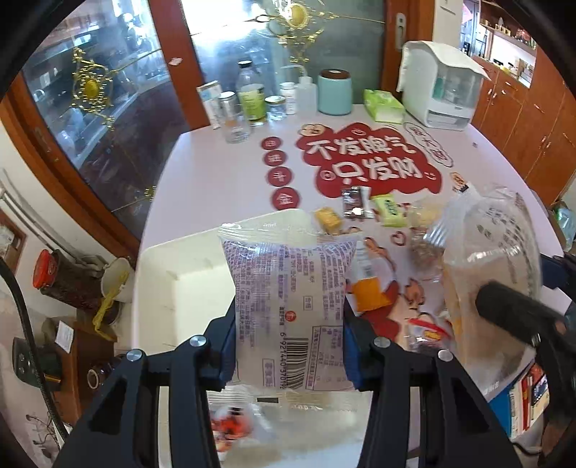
true distance the point at (270, 128) to the point at (296, 202)	0.295 m
lens-to-point at (296, 202) distance	0.401 m
the point at (385, 166) distance to camera	0.439 m
